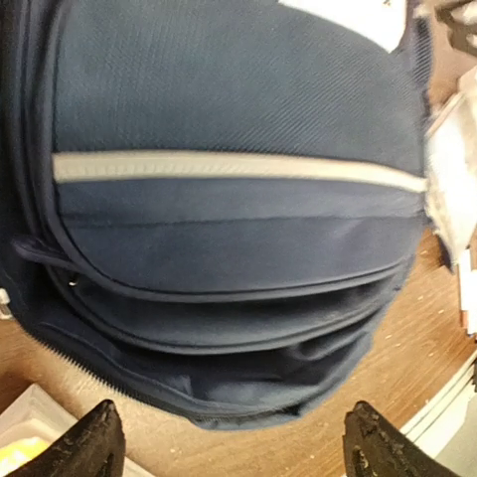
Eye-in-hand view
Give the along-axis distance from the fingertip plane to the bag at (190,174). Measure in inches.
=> About 2.6 inches
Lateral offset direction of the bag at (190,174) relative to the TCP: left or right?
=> Left
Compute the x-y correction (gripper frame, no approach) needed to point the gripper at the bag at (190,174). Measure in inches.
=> Left 0.7 inches, up 2.4 inches
